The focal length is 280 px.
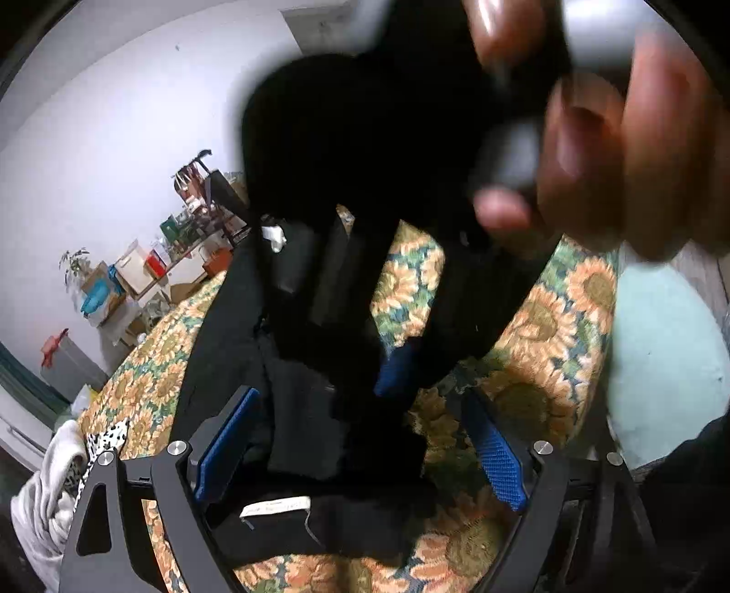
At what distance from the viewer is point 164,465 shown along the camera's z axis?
0.055 m

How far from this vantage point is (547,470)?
0.191ft

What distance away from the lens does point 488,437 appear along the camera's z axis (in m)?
0.086

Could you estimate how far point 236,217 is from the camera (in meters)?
1.751

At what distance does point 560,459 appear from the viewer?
0.062m

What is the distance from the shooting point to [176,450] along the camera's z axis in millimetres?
63
